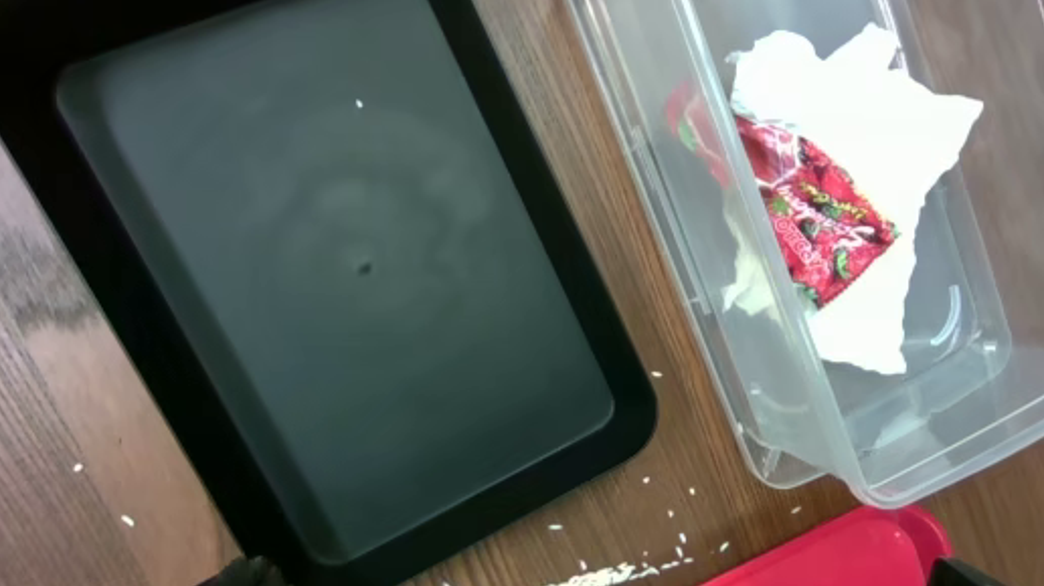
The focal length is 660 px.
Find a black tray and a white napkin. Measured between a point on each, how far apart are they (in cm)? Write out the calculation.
Black tray: pixel (393, 372), depth ≈ 31.6 cm
White napkin: pixel (893, 128), depth ≈ 33.8 cm
Difference in the image plane ≈ 28.1 cm
Depth difference = 33.8 - 31.6 = 2.2 cm
Straight-line distance = √(difference in the image plane² + depth difference²) = √(28.1² + 2.2²) = 28.2 cm
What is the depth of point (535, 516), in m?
0.337
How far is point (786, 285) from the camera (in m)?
0.252
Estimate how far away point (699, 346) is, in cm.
35.7
